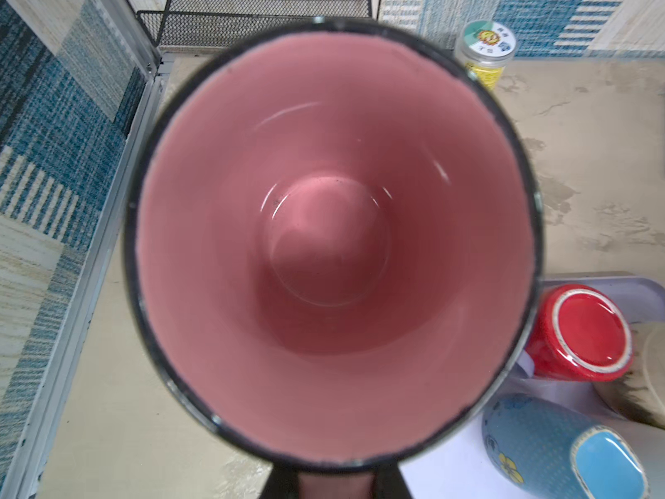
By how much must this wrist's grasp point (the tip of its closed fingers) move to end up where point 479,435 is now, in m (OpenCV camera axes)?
(0.157, 0.138, 0.208)

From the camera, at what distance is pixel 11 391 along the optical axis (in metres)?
0.335

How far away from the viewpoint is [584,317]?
0.855 ft

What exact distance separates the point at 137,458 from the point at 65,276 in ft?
0.850

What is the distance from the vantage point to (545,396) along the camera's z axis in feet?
1.035

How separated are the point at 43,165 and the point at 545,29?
2.714 ft

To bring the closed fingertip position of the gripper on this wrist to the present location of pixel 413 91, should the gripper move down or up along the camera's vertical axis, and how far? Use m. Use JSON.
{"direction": "up", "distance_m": 0.083}

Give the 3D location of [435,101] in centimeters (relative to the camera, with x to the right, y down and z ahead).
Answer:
(2.4, -3.2, 6.3)

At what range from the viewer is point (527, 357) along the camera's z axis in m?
0.277

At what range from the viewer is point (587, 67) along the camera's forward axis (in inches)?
19.70

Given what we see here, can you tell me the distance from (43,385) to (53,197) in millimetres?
230

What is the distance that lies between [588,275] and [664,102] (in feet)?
1.230

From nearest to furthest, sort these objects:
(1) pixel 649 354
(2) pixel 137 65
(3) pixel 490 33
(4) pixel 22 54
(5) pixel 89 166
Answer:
(1) pixel 649 354, (4) pixel 22 54, (3) pixel 490 33, (5) pixel 89 166, (2) pixel 137 65

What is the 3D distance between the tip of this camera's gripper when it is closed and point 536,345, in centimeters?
26.9

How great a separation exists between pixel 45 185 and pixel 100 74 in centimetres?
20.2

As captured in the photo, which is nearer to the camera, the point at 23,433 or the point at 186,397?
the point at 186,397

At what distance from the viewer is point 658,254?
374 mm

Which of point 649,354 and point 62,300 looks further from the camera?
point 62,300

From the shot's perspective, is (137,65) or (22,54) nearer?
(22,54)

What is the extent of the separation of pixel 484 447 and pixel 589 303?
173mm

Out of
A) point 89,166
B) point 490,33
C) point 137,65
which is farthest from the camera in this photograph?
point 137,65

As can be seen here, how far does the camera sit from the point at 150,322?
58mm

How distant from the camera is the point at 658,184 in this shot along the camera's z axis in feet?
1.348

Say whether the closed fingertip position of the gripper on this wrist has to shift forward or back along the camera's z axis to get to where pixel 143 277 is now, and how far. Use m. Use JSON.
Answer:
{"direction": "back", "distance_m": 0.036}

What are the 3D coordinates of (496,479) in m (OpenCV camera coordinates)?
(0.168, 0.220, 0.290)

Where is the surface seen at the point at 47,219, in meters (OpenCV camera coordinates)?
(-0.374, -0.037, 0.370)

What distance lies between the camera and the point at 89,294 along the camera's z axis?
1.232 ft
